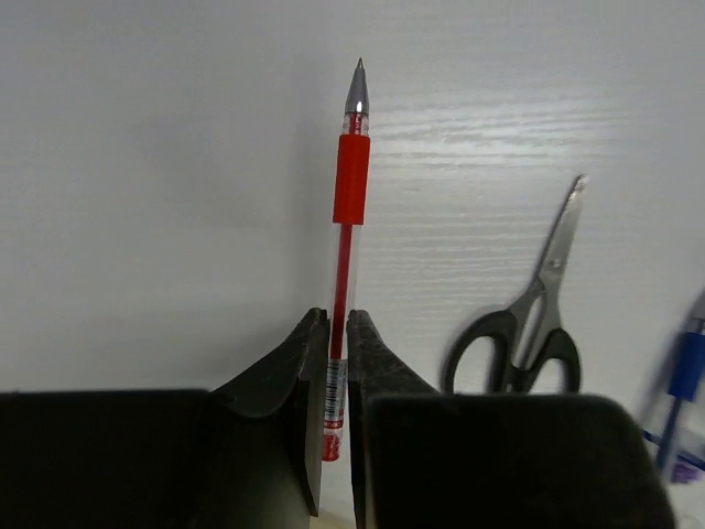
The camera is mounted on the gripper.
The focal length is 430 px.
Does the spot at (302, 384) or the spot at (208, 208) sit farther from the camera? The spot at (208, 208)
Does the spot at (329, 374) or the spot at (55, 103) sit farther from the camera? The spot at (55, 103)
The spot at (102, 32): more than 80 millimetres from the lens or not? Yes
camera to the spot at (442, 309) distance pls 181 millimetres
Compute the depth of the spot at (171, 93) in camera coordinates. 170 millimetres
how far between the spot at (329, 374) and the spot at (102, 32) 159 millimetres
